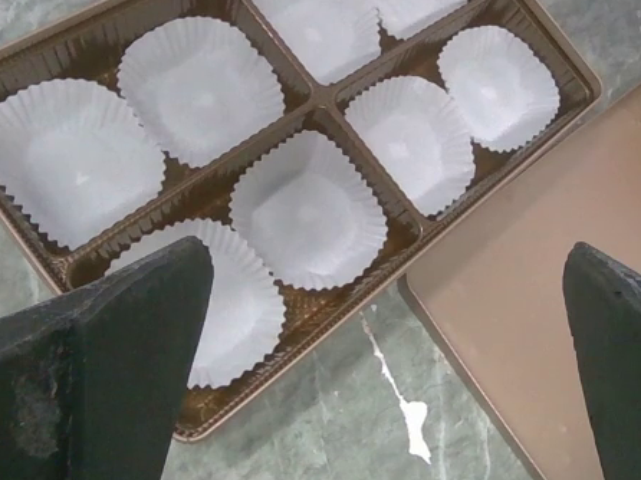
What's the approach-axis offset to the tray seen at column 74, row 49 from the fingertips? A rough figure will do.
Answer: 17 cm
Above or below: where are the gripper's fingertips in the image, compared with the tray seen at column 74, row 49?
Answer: below
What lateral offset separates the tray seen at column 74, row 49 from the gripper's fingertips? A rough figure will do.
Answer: left 17 cm
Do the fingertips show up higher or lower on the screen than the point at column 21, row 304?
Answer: higher
